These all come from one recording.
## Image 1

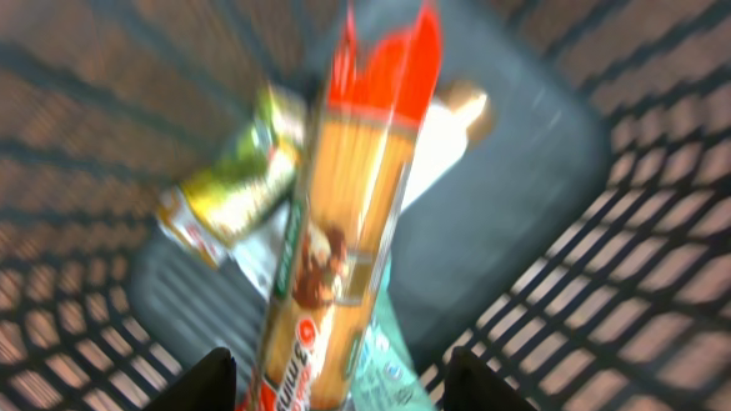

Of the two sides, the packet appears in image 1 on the left.
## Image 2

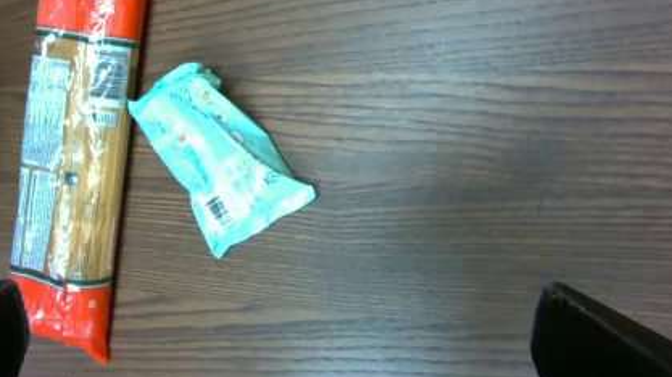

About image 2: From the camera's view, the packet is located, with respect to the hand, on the left.
